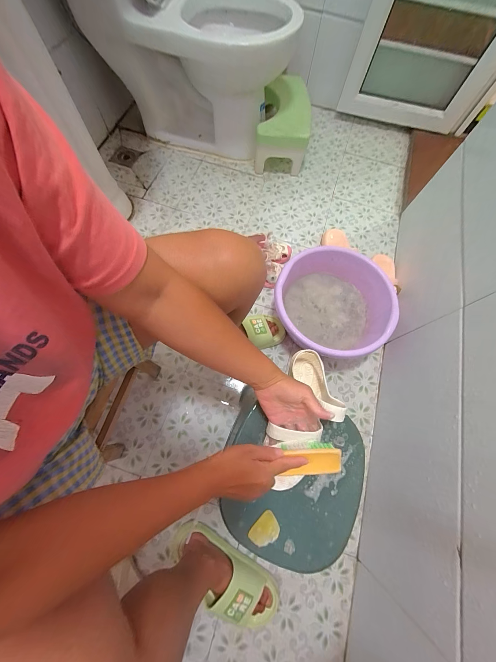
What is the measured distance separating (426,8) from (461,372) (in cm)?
126.1

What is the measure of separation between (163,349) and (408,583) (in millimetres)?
792

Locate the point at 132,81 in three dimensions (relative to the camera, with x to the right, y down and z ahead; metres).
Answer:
(-0.482, -1.042, 1.003)

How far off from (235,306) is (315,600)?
75.8 centimetres

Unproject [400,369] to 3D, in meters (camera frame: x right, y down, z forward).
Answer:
(0.445, 0.112, 0.701)

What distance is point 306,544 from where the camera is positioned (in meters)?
0.394

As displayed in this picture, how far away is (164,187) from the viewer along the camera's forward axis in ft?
3.544

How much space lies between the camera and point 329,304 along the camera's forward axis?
2.624 ft

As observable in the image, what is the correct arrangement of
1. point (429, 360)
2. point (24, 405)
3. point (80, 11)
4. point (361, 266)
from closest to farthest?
point (24, 405) → point (429, 360) → point (361, 266) → point (80, 11)

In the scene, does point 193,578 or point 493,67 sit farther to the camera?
point 493,67

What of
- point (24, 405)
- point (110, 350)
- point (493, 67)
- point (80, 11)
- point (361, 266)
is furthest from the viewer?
point (493, 67)

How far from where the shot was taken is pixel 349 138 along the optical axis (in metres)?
1.187

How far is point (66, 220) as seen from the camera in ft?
0.593

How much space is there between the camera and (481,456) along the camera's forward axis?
40.8 centimetres

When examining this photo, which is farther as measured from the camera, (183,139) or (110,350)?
(183,139)

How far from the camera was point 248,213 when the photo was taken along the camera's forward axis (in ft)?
3.365

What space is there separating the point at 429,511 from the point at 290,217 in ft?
3.309

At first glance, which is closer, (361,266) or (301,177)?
(361,266)

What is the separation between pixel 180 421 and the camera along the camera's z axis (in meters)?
0.712

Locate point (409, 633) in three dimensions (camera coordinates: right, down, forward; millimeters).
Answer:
(287, 537, 426)

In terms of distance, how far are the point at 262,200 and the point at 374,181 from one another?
1.706 ft

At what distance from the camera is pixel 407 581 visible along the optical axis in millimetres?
470

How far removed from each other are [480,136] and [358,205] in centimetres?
54.7
